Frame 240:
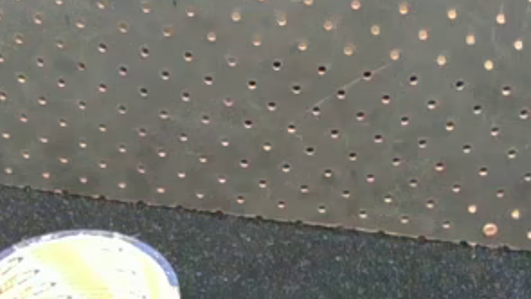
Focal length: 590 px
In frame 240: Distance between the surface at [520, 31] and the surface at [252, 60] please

My estimate is 5.6 inches.

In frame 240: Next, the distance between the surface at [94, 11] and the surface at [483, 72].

I'd say 8.6 inches.

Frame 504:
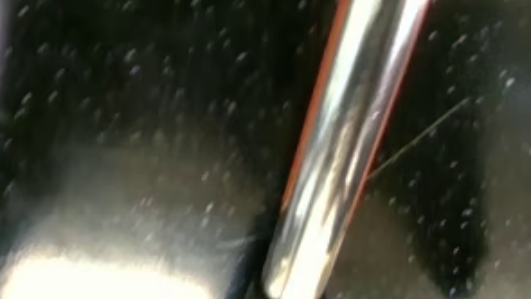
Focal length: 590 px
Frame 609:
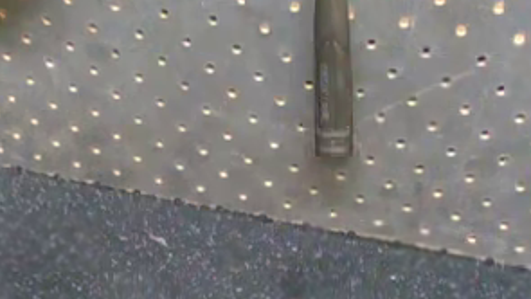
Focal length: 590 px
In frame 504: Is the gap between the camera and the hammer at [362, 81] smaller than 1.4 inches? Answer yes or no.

no

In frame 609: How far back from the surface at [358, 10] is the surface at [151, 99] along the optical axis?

The surface at [151, 99] sits 1.7 inches further back.

